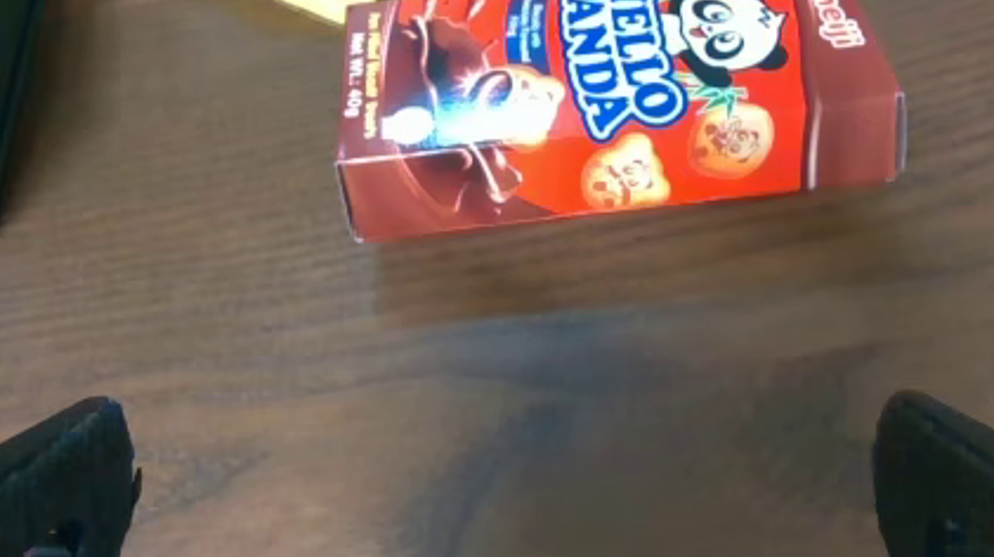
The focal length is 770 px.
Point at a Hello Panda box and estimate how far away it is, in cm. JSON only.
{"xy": [664, 83], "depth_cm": 19.1}
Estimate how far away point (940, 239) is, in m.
0.203
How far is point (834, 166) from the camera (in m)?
0.192
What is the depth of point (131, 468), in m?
0.096
